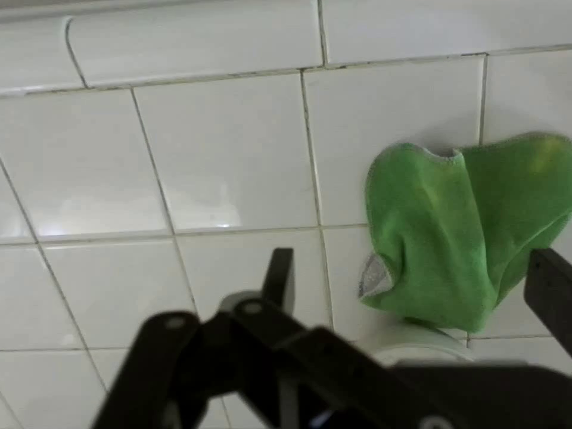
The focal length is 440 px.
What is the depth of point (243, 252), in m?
0.334
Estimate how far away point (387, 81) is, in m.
0.268
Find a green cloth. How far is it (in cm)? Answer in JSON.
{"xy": [473, 207], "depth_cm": 27.3}
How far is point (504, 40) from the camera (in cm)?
25.3
